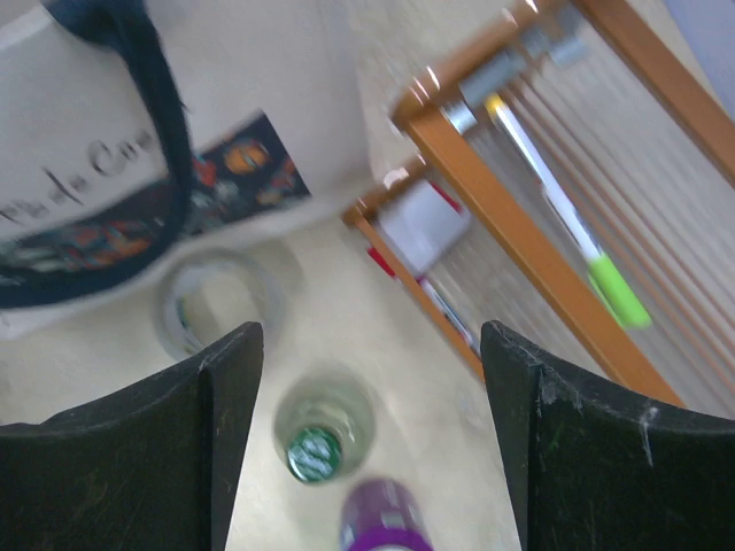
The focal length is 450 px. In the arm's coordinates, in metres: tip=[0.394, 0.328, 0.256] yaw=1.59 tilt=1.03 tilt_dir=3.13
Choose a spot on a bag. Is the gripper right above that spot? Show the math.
Bag: pixel (93, 234)
Going straight down, the gripper lands at: (362, 337)
Error right in the picture: about -0.126 m
Error up in the picture: about 0.045 m
Picture right, in the arm's axes = (cos(yaw), sin(yaw)) = (cos(1.59), sin(1.59)) = (-0.019, 1.000)
Picture up, in the arm's axes = (-sin(yaw), cos(yaw)) = (-1.000, -0.019)
Move = error right * picture right + error up * picture up = -0.126 * (-0.019, 1.000) + 0.045 * (-1.000, -0.019) = (-0.043, -0.127) m
Target = tip + move = (0.394, 0.328) + (-0.043, -0.127) = (0.351, 0.201) m
Distance to move = sqrt((-0.043)^2 + (-0.127)^2) = 0.134 m
Lined up (within 0.02 m)? 0.134 >= 0.02, so no
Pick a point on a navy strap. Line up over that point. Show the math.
Navy strap: pixel (118, 25)
Going straight down, the gripper lands at: (362, 337)
Error right in the picture: about -0.073 m
Error up in the picture: about 0.086 m
Picture right, in the arm's axes = (cos(yaw), sin(yaw)) = (cos(1.59), sin(1.59)) = (-0.019, 1.000)
Picture up, in the arm's axes = (-sin(yaw), cos(yaw)) = (-1.000, -0.019)
Move = error right * picture right + error up * picture up = -0.073 * (-0.019, 1.000) + 0.086 * (-1.000, -0.019) = (-0.085, -0.075) m
Target = tip + move = (0.394, 0.328) + (-0.085, -0.075) = (0.309, 0.253) m
Distance to move = sqrt((-0.085)^2 + (-0.075)^2) = 0.113 m
Already lined up (within 0.02 m)? 0.113 >= 0.02, so no
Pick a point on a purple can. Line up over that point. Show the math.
Purple can: pixel (381, 517)
Going straight down, the gripper lands at: (362, 337)
Error right in the picture: about 0.012 m
Error up in the picture: about -0.118 m
Picture right, in the arm's axes = (cos(yaw), sin(yaw)) = (cos(1.59), sin(1.59)) = (-0.019, 1.000)
Picture up, in the arm's axes = (-sin(yaw), cos(yaw)) = (-1.000, -0.019)
Move = error right * picture right + error up * picture up = 0.012 * (-0.019, 1.000) + (-0.118) * (-1.000, -0.019) = (0.118, 0.014) m
Target = tip + move = (0.394, 0.328) + (0.118, 0.014) = (0.512, 0.342) m
Distance to move = sqrt(0.118^2 + 0.014^2) = 0.119 m
Already lined up (within 0.02 m)? 0.119 >= 0.02, so no
